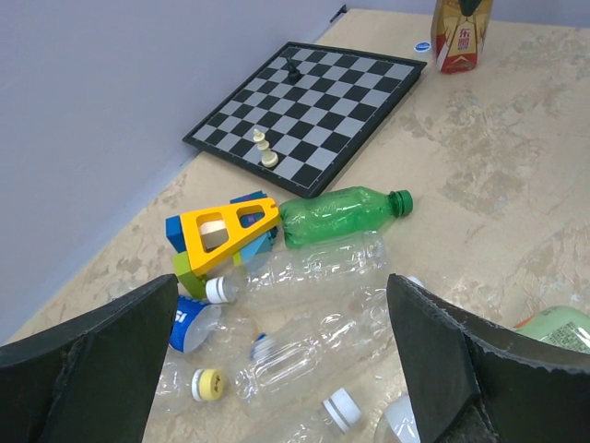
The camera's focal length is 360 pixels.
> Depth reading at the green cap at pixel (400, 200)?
roughly 43.3 cm
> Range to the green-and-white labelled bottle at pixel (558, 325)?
roughly 26.9 cm
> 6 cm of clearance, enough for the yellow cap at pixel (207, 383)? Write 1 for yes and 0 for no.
1
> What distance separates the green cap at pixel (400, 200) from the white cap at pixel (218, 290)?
roughly 24.0 cm
